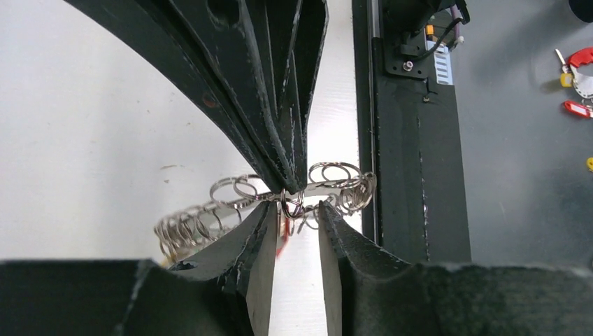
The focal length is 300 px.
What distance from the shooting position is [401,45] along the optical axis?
436 mm

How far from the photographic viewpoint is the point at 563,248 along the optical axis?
438 millimetres

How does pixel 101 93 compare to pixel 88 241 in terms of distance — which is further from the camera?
pixel 101 93

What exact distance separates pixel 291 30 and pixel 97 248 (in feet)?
1.048

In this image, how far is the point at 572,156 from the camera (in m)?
0.479

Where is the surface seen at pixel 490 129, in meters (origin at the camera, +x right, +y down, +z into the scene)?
(0.287, -0.061, 0.455)

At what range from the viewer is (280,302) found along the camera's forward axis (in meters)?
0.340

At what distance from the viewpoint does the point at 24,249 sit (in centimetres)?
29.9

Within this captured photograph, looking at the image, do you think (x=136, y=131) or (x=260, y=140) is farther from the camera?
(x=136, y=131)

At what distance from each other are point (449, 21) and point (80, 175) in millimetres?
559

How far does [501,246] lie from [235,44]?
46.6 cm

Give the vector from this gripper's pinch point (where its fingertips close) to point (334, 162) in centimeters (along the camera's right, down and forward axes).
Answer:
(4.5, -2.9, 23.9)

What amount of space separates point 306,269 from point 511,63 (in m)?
0.468

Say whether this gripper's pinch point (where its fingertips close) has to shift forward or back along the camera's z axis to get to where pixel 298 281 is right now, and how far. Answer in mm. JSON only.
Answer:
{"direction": "forward", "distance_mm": 199}

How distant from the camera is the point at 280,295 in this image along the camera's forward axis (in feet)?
1.119

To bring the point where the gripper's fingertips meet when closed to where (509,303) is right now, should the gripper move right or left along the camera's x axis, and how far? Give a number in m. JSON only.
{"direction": "right", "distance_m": 0.023}

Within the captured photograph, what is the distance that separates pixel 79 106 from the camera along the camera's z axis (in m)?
0.338

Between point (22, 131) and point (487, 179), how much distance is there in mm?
580

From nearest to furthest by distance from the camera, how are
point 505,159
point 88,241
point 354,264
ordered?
point 354,264 < point 88,241 < point 505,159

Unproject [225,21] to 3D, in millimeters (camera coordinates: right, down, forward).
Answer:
(-20, -39, 80)

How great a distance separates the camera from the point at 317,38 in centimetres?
12.5

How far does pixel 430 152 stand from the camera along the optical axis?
42.2 cm

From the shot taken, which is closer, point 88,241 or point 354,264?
point 354,264

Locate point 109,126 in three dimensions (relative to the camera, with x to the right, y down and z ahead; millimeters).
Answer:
(-216, -50, 340)

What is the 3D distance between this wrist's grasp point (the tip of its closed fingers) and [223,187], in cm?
22.1

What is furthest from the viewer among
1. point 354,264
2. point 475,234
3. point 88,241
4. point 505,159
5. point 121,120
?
point 505,159

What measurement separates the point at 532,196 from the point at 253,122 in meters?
0.499
